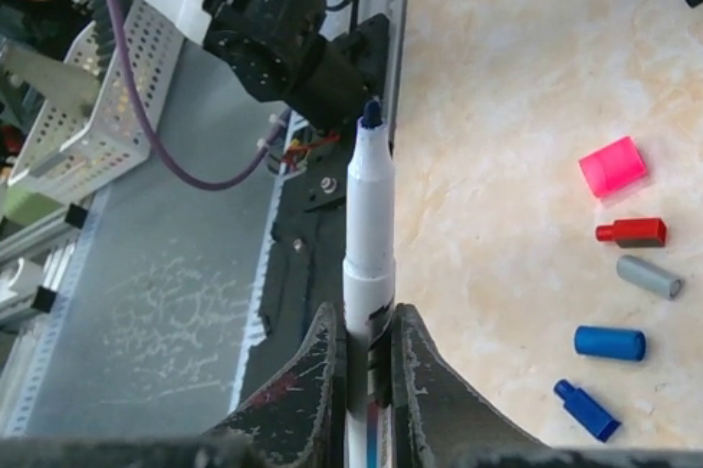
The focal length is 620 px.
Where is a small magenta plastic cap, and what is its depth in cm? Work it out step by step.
Location: (614, 167)
Endpoints: (587, 180), (639, 154)
Span in the image = √((639 − 587)² + (180 − 154)²) = 58 px
Real span ≈ 3.0 cm
Distance = focal length × real span / span in the image = 620 × 3.0 / 58 = 32.1 cm
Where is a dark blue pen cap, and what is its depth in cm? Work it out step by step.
Location: (618, 343)
Endpoints: (574, 341), (644, 346)
Span in the image = √((644 − 574)² + (346 − 341)²) = 70 px
Real span ≈ 3.3 cm
Distance = focal length × real span / span in the image = 620 × 3.3 / 70 = 29.2 cm
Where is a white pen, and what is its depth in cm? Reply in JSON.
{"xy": [368, 282], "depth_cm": 11.5}
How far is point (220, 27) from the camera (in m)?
0.426
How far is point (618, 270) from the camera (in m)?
0.319
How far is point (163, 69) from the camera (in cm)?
82.9
